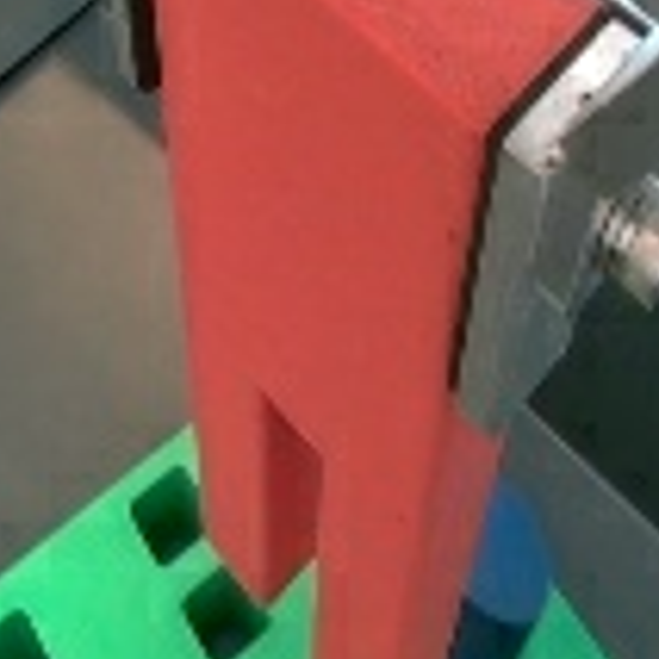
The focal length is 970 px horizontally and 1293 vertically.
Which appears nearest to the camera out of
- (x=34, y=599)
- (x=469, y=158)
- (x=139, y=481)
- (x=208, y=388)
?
(x=469, y=158)

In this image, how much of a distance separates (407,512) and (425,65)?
0.066 meters

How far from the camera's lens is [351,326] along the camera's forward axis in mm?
149

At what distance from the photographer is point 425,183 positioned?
4.74 inches

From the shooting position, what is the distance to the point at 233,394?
192mm

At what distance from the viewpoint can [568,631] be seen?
1.249 ft

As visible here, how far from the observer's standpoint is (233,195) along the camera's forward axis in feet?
0.513

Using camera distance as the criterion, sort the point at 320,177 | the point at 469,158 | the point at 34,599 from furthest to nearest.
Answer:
the point at 34,599
the point at 320,177
the point at 469,158

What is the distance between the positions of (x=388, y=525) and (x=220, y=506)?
0.067 meters

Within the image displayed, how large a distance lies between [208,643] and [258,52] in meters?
0.314

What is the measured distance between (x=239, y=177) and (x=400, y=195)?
0.036 m

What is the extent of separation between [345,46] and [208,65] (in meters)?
0.031

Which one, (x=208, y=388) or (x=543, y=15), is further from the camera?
(x=208, y=388)

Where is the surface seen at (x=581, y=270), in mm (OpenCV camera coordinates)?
(30, -5, 117)

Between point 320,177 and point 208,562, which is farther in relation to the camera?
point 208,562

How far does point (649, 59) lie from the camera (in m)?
0.105

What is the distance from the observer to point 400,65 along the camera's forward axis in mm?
115

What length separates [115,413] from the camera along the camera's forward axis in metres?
0.464

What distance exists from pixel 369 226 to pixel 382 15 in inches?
0.92

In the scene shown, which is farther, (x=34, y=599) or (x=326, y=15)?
(x=34, y=599)

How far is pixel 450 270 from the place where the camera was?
125mm

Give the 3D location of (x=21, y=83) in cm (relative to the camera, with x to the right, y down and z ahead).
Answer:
(-17.6, -10.6, 55.0)

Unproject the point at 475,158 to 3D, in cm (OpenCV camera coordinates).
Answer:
(1.7, -1.5, 11.2)
